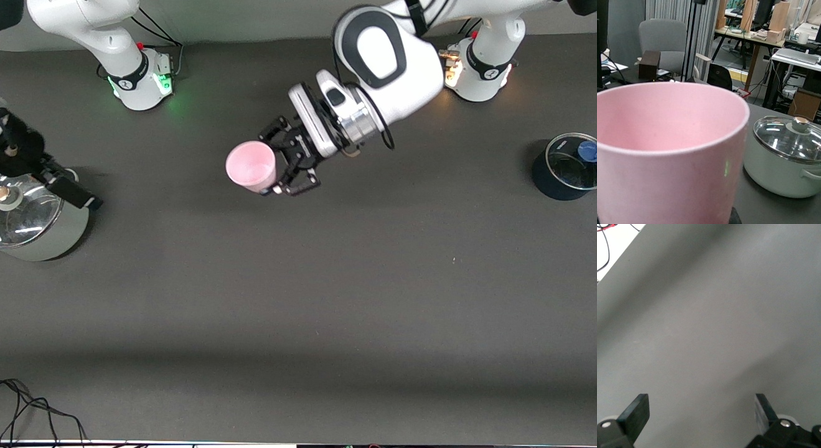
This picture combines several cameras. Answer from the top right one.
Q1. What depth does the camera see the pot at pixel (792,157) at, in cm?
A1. It's about 69.5 centimeters away.

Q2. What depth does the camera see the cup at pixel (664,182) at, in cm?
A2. It's about 8.5 centimeters away.

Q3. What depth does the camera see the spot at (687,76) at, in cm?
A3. It's about 136.3 centimeters away.

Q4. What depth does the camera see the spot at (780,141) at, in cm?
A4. It's about 74.2 centimeters away.

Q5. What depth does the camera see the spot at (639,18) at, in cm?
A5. It's about 252.3 centimeters away.

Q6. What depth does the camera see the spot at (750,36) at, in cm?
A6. It's about 264.7 centimeters away.

